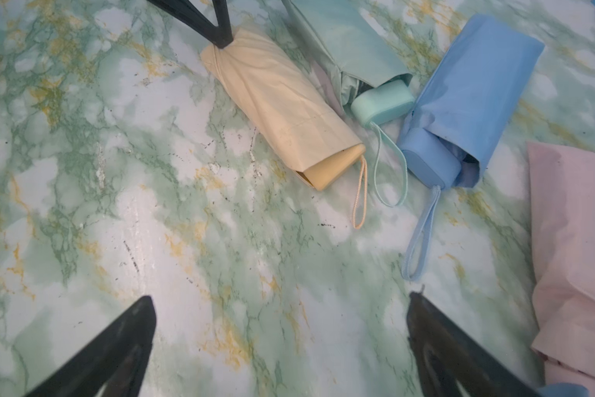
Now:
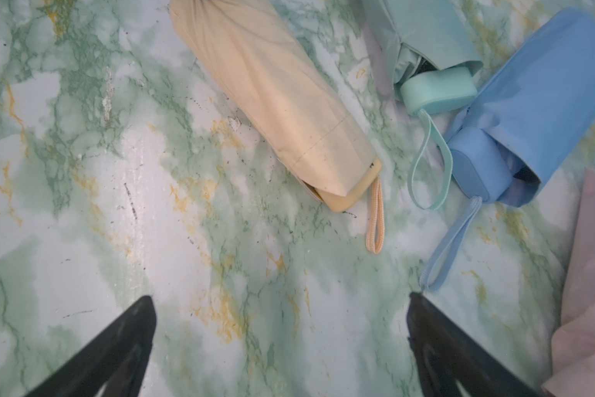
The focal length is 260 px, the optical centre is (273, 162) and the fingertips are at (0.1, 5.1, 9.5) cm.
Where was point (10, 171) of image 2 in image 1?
[20, 252]
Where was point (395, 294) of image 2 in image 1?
[382, 290]
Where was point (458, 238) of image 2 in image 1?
[427, 226]
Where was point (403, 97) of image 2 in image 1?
[354, 114]
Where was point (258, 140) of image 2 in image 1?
[237, 177]
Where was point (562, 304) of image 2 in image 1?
[533, 266]
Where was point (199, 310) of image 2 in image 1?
[206, 344]
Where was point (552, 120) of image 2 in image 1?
[478, 108]
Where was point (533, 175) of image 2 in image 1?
[474, 158]
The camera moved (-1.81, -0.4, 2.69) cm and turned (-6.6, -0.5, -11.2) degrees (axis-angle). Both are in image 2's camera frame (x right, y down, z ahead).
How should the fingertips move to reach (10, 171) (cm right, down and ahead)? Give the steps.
In image 1: (20, 252)
Lens distortion: small, but non-square pixels can throw off triangulation
Estimated depth ≈ 18.7 cm
Right of the camera ≈ -19.2 cm
Down from the camera ≈ 0.6 cm
From the fingertips = (right, down, depth) - fingertips = (-19.2, 0.6, 18.7) - (0.1, 5.1, 9.5) = (-19.3, -4.5, 9.2) cm
Between the fingers? no
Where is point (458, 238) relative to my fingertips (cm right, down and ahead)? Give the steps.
In image 1: (427, 226)
Lens distortion: small
Without the rotation = (427, 226) rotated by (6.6, 0.5, 11.2) degrees = (414, 223)
Shift in x = 414 - 458 = -44 px
Pixels from centre = 414 - 273 = 141 px
Depth = (focal length × move right - pixels from centre × move ahead) / shift = (260 × (-1.81) - 141 × 2.69) / (-44) = (-470.6 - 379.29) / (-44) = -849.89 / (-44) = 19.3 cm
Right of the camera ≈ 13.7 cm
Down from the camera ≈ 5.2 cm
From the fingertips = (right, down, depth) - fingertips = (13.7, 5.2, 19.3) - (0.1, 5.1, 9.5) = (13.6, 0.1, 9.8) cm
Between the fingers? no
